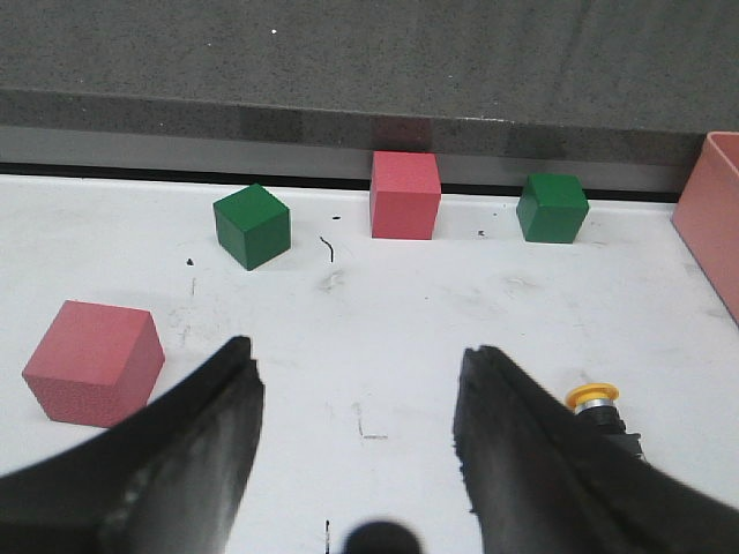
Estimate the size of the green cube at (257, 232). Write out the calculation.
Physical size ≈ 6.6 cm
Endpoints: (237, 191), (270, 258)
Size in pixels = √((270 - 237)² + (258 - 191)²) = 75 px
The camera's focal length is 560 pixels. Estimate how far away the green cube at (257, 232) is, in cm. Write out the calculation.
Depth = focal length × physical size / size in pixels = 560 × 6.6 / 75 = 49.3 cm
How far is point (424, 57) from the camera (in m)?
0.613
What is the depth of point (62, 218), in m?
0.528
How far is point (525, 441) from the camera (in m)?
0.089
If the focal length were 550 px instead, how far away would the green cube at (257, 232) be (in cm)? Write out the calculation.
Depth = focal length × physical size / size in pixels = 550 × 6.6 / 75 = 48.4 cm
